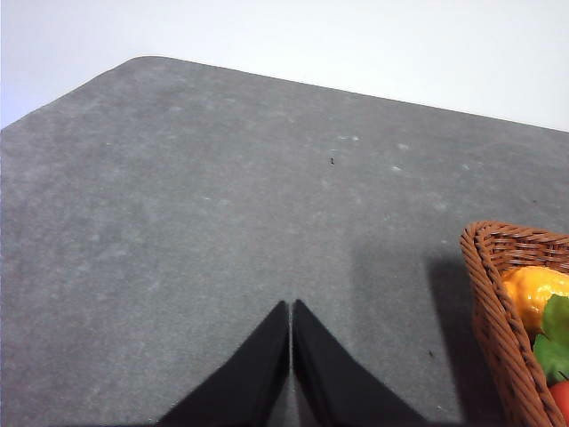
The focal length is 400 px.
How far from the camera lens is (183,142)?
18.45 inches

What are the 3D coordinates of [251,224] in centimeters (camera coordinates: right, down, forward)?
(-4.0, 1.0, 36.0)

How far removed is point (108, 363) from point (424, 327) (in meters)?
0.208

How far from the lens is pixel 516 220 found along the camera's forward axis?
0.442m

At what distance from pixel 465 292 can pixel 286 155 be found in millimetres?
254

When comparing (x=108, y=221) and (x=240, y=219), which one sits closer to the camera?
(x=108, y=221)

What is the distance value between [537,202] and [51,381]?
20.05 inches

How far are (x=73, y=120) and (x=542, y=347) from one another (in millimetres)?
498

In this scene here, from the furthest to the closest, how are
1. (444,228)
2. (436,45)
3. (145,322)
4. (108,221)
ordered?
1. (436,45)
2. (444,228)
3. (108,221)
4. (145,322)

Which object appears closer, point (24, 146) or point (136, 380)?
point (136, 380)

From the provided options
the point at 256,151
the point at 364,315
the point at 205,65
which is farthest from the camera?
the point at 205,65

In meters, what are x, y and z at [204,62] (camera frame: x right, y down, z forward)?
(-0.164, -0.272, 0.733)

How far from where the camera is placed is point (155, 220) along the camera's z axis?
0.344 m

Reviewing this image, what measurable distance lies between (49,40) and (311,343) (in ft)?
2.792

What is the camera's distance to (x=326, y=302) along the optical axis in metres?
0.297

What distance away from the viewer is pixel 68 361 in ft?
0.746

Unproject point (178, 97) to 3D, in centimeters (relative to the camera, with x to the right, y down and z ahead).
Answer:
(-16.9, -16.7, 58.4)

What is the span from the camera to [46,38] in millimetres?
731

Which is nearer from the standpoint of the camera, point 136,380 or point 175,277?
point 136,380

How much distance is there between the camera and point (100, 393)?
8.49 inches

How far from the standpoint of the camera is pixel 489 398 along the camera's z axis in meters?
0.252

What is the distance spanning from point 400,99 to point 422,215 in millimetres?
387

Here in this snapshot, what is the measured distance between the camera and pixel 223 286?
0.294 meters
